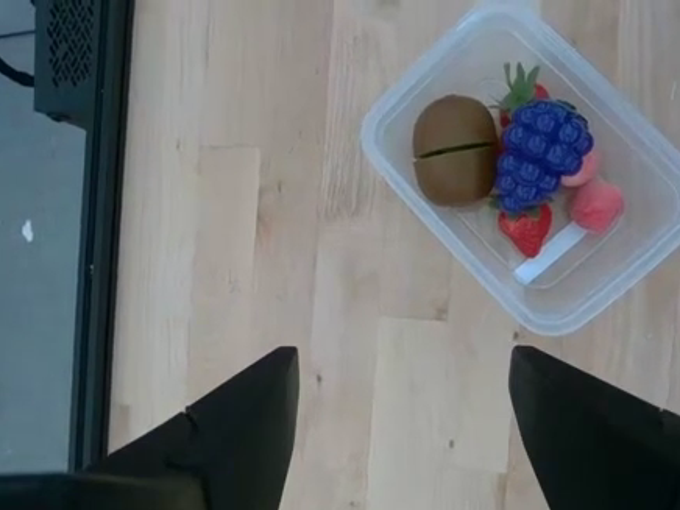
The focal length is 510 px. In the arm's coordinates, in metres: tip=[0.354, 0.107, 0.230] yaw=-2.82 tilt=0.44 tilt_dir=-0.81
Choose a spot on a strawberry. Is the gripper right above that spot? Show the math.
Strawberry: at (526, 226)
Where the gripper would land: (448, 329)
Gap right in the picture ~ 0.048 m
Gap up in the picture ~ 0.062 m
Picture right, in the arm's axes = (cos(yaw), sin(yaw)) = (cos(-2.82), sin(-2.82)) = (-0.949, -0.316)
Picture up, in the arm's axes = (-sin(yaw), cos(yaw)) = (0.316, -0.949)
Move = gap right * picture right + gap up * picture up = 0.048 * (-0.949, -0.316) + 0.062 * (0.316, -0.949) = (-0.026, -0.074) m
Goal = tip + move = (0.354, 0.107) + (-0.026, -0.074) = (0.328, 0.033) m
Length of the move = sqrt((-0.026)**2 + (-0.074)**2) = 0.078 m
Lined up (within 0.02 m)? 0.078 >= 0.02, so no
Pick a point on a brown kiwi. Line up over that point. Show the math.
Brown kiwi: at (454, 127)
Where the gripper would land: (448, 329)
Gap right in the picture ~ 0.007 m
Gap up in the picture ~ 0.119 m
Picture right, in the arm's axes = (cos(yaw), sin(yaw)) = (cos(-2.82), sin(-2.82)) = (-0.949, -0.316)
Picture up, in the arm's axes = (-sin(yaw), cos(yaw)) = (0.316, -0.949)
Move = gap right * picture right + gap up * picture up = 0.007 * (-0.949, -0.316) + 0.119 * (0.316, -0.949) = (0.031, -0.115) m
Goal = tip + move = (0.354, 0.107) + (0.031, -0.115) = (0.385, -0.008) m
Length of the move = sqrt(0.031**2 + (-0.115)**2) = 0.119 m
Lined up before moving (within 0.02 m)? 0.119 >= 0.02, so no
